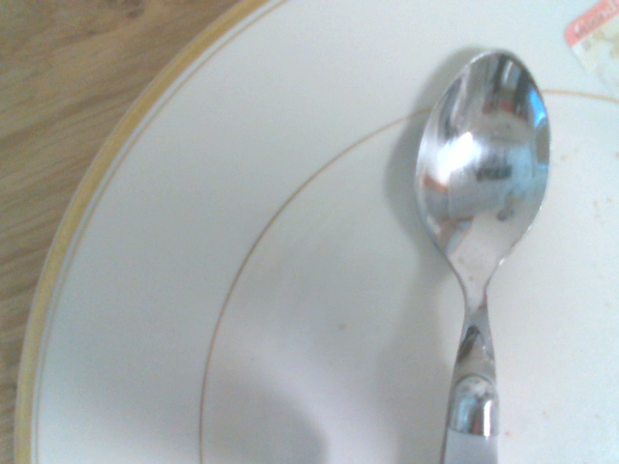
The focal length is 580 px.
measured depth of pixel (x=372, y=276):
0.152 metres
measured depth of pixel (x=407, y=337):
0.152 metres
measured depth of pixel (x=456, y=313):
0.152 metres
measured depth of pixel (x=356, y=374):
0.152 metres
